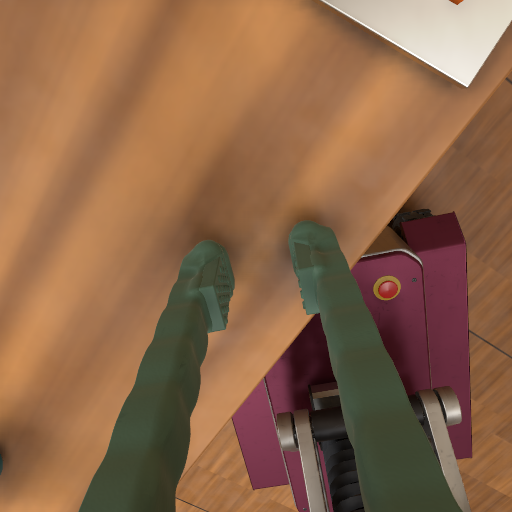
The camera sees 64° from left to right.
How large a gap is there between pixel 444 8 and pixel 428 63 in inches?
0.68

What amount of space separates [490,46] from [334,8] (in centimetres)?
5.6

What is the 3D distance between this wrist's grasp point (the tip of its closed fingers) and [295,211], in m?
0.03

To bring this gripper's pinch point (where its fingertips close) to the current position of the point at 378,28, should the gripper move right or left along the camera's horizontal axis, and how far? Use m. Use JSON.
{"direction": "right", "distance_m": 0.041}

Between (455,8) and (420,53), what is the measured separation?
0.67 inches

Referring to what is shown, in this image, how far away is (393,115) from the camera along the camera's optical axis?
6.39 inches

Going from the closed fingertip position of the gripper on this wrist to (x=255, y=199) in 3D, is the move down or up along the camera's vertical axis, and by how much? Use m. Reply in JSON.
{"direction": "up", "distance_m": 0.026}

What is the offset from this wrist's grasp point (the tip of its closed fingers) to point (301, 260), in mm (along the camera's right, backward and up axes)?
(14, 31, 0)

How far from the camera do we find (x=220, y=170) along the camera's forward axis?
0.560 feet

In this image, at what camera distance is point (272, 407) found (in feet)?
2.69

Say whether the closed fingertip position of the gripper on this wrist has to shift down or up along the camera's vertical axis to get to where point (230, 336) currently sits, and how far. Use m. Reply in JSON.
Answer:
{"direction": "down", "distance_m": 0.038}

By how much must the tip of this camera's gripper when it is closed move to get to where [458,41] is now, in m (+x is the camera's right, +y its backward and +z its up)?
(0.069, 0.029, 0.077)

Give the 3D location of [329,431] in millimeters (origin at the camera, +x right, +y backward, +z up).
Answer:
(105, -589, -252)

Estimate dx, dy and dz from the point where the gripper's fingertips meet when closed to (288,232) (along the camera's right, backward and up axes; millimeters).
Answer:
(12, -8, 12)

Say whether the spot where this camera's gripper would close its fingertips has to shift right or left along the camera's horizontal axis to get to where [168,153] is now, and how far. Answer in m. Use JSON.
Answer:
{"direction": "left", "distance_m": 0.038}

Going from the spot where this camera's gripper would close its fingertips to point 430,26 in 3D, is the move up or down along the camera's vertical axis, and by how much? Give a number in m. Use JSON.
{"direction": "up", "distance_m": 0.082}

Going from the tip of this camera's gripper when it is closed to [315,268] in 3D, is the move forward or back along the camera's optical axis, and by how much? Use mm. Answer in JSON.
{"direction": "back", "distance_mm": 38}

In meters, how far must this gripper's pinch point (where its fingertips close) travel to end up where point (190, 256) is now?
0.03

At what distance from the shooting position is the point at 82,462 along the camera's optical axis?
23.4 centimetres

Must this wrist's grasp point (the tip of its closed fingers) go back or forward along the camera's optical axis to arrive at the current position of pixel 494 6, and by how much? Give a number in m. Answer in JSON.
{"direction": "back", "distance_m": 0.034}
